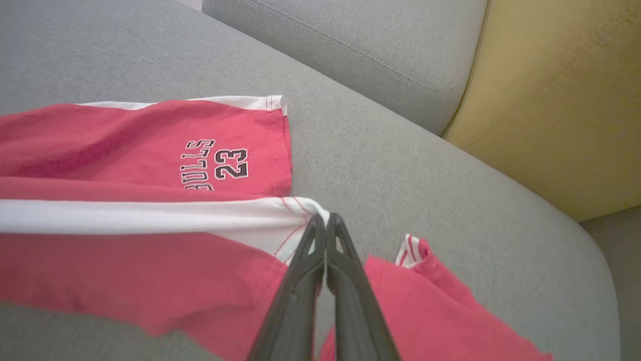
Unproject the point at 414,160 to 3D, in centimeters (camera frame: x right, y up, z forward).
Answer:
(12.7, 2.6, 34.1)

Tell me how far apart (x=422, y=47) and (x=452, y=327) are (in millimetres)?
509

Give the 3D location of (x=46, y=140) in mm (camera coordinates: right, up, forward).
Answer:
(-244, 36, 217)

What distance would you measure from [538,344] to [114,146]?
0.486 metres

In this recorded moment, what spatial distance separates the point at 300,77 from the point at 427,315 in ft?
1.102

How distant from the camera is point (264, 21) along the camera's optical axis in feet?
1.598

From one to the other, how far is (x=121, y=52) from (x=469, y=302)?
496mm

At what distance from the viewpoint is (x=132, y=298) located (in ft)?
0.609

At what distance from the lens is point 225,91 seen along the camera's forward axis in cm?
32.6

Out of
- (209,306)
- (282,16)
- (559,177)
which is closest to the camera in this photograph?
(209,306)

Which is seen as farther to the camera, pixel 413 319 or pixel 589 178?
pixel 589 178

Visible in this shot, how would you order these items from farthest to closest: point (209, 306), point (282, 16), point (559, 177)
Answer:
point (282, 16), point (559, 177), point (209, 306)

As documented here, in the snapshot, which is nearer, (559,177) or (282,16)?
(559,177)

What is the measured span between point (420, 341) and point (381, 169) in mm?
191

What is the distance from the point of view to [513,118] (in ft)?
1.232

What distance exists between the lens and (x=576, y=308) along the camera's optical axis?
291 mm

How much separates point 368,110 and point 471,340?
0.298 m

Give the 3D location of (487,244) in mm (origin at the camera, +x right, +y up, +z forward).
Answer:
(206, -78, 298)

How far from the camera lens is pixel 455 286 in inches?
9.09

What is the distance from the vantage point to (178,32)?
0.373 metres

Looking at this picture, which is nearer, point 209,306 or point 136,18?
point 209,306

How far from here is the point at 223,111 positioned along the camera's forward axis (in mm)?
292

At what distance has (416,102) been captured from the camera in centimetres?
48.3
